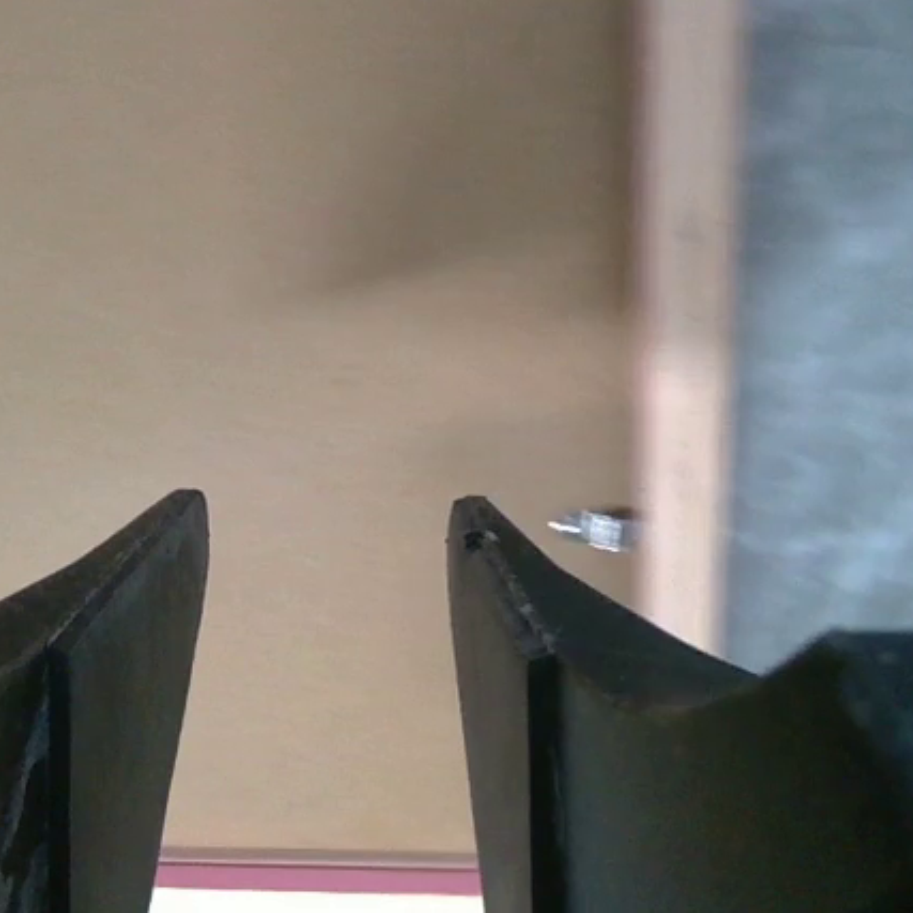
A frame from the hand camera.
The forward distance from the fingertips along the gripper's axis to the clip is 33 millimetres.
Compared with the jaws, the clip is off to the right.
